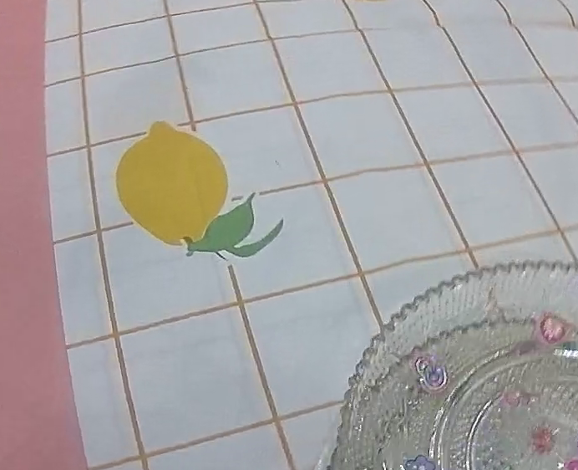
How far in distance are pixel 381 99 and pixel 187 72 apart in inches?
3.81

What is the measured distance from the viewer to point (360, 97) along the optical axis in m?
0.303

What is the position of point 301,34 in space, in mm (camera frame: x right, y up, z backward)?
(4, 108, -327)

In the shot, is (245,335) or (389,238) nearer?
(245,335)

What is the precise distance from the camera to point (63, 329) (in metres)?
0.227

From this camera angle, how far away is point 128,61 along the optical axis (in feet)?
1.012

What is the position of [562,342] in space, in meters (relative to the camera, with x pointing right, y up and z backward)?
(0.091, -0.034, -0.193)

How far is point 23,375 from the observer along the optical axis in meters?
0.216

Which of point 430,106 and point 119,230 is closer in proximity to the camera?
point 119,230

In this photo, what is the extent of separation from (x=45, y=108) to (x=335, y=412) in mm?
201

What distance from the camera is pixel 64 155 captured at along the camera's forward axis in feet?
0.897

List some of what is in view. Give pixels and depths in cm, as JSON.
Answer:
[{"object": "lemon-print tablecloth", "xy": [377, 79], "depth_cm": 31.1}]

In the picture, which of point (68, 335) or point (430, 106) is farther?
point (430, 106)

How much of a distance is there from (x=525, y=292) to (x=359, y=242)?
7.6 cm

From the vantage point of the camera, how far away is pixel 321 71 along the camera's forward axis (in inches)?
12.25

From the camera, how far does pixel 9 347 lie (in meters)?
0.222

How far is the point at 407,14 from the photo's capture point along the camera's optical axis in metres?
0.345

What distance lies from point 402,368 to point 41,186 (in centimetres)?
17.5
